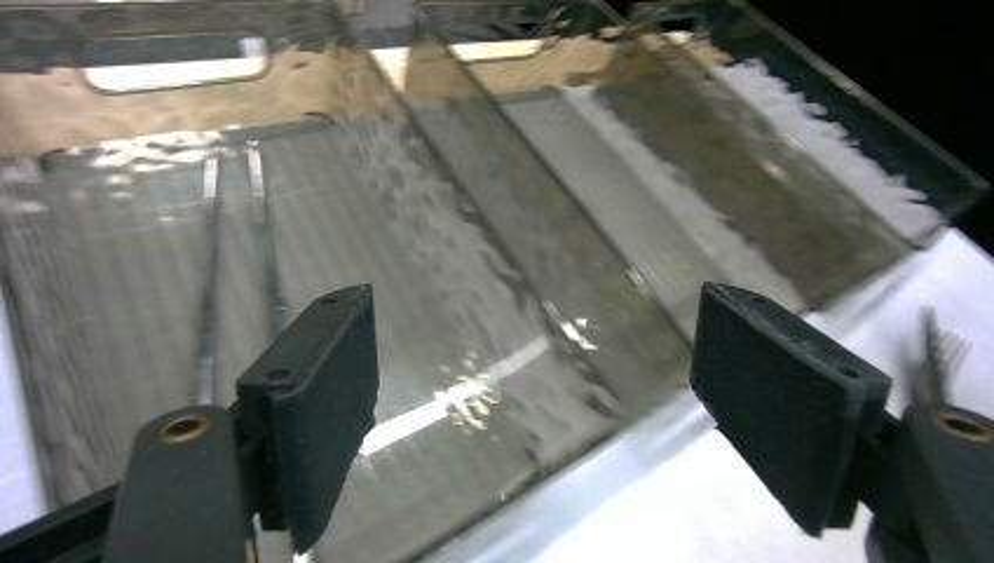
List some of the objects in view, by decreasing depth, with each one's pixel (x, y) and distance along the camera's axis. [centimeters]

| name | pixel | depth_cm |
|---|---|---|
| clear plastic organizer tray | [692, 177] | 34.9 |
| clear plastic organizer tray | [179, 181] | 26.6 |
| thin metal rod | [277, 308] | 24.1 |
| thin metal rod | [205, 371] | 21.5 |

